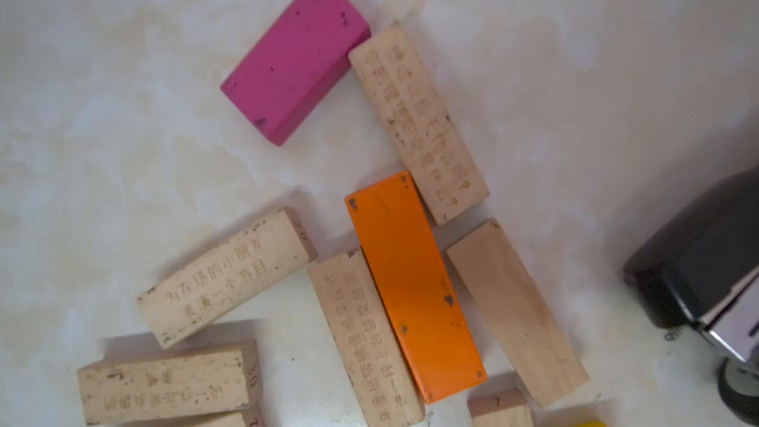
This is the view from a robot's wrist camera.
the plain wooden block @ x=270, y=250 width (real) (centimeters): 2.5
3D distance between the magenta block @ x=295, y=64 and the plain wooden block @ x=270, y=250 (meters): 0.071
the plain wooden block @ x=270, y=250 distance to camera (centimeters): 15.2
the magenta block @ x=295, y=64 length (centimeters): 5.9
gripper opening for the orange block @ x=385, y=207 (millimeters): 29
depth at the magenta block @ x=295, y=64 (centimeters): 14.7
